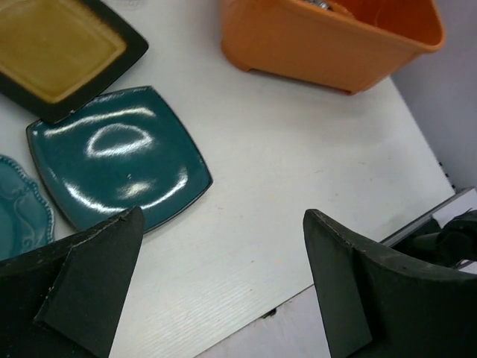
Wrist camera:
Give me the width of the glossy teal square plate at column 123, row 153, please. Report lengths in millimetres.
Somewhere near 183 millimeters.
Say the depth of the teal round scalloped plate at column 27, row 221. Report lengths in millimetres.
Around 309 millimeters.
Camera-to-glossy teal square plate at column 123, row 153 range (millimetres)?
About 370 millimeters.
